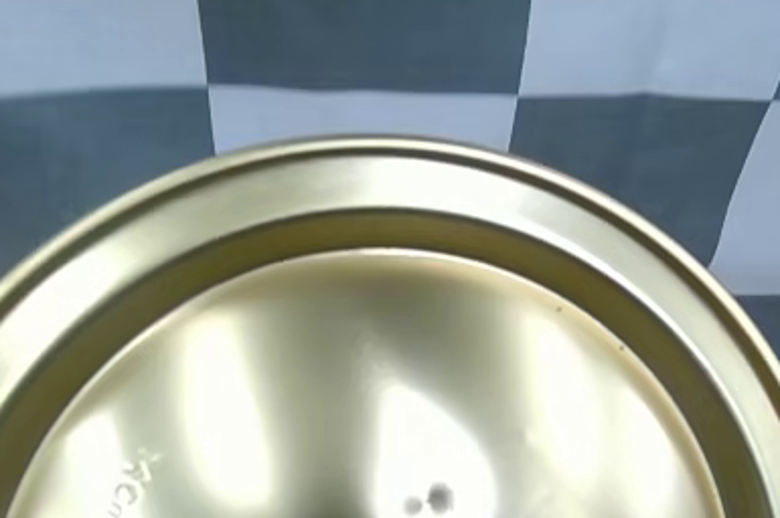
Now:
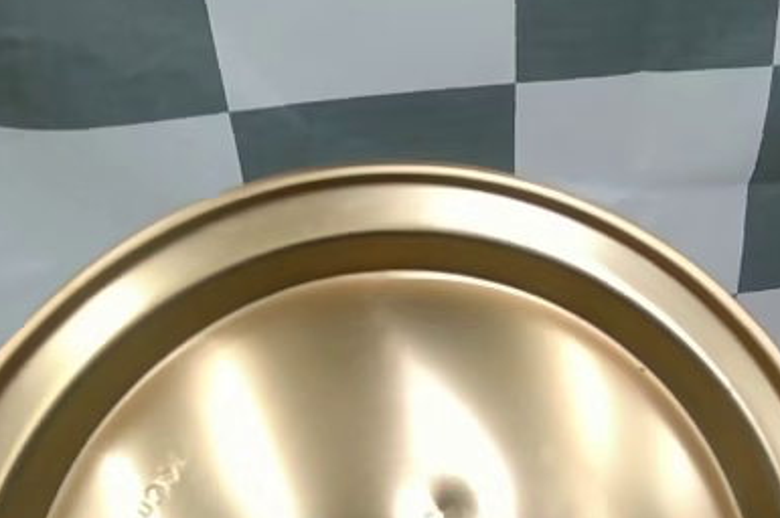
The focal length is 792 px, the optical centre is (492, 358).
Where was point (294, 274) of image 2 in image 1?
moved
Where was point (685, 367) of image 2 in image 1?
moved
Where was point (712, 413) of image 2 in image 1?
moved
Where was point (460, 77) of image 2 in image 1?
out of view
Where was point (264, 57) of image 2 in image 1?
out of view
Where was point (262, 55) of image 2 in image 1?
out of view
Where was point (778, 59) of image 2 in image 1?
out of view
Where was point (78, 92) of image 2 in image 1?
out of view
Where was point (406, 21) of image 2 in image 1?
out of view
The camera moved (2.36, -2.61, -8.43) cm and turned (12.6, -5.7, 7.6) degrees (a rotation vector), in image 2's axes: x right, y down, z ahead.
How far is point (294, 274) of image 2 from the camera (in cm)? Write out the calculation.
Same point in image 1: it moved, so can't triangulate
Estimated depth ~ 15.6 cm
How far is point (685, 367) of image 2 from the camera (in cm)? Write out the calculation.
Same point in image 1: it moved, so can't triangulate
Estimated depth ~ 15.6 cm
